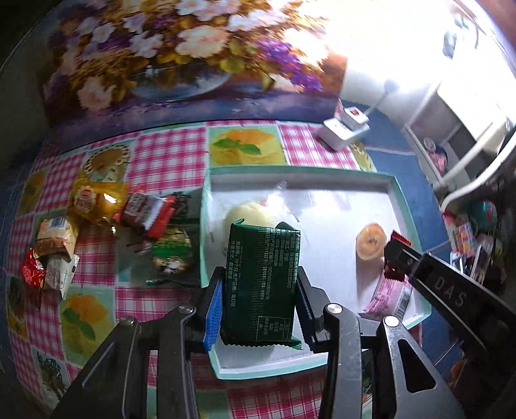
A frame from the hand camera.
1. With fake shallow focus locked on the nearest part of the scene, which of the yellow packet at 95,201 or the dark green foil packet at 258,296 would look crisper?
the dark green foil packet
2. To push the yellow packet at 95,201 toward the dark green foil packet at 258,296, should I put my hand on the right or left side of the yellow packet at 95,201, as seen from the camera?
left
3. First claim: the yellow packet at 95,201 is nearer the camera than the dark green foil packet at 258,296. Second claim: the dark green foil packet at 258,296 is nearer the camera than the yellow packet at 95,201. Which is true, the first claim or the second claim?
the second claim
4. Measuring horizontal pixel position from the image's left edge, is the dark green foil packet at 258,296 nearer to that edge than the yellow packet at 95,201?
no
